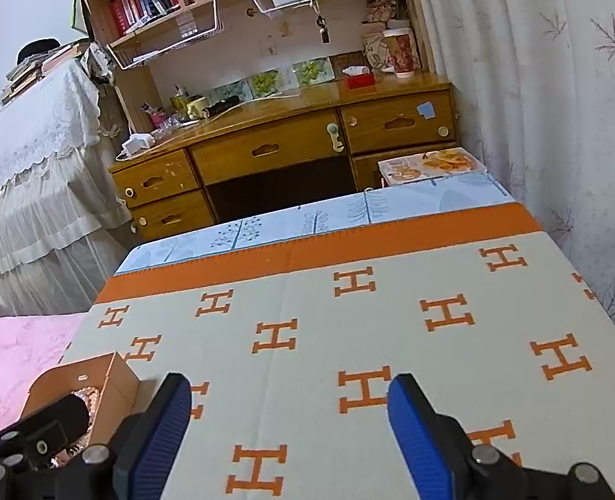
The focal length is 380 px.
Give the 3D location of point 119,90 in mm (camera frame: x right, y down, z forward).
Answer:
(-746, -662, 1287)

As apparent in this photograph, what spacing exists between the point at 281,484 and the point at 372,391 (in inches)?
4.16

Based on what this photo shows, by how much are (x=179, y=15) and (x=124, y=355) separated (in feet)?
4.17

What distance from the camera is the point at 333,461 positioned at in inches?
9.62

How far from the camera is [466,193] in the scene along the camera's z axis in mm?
524

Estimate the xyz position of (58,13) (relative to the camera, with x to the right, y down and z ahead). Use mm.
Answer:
(-1146, -1165, 1218)

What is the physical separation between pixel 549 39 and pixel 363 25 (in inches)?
41.64

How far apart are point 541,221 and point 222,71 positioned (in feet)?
4.63

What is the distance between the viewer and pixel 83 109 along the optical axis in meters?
1.20

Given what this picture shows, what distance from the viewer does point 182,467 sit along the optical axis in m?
0.26

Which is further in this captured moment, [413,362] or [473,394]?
[413,362]

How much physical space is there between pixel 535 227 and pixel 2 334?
1259 millimetres

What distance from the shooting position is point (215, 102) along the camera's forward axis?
1.57 meters

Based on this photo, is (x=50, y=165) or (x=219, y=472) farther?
(x=50, y=165)

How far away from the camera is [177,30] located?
4.475ft

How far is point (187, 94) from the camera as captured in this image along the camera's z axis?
60.31 inches

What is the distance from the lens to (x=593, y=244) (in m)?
0.39

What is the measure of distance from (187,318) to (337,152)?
2.678 feet

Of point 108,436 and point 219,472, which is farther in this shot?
point 108,436

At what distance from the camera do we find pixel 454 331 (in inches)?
12.57

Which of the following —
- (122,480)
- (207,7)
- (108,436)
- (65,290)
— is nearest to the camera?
(122,480)

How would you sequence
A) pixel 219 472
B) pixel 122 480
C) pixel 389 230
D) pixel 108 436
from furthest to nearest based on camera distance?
pixel 389 230 > pixel 108 436 > pixel 219 472 > pixel 122 480

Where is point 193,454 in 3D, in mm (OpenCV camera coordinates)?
(-96, 172, 274)
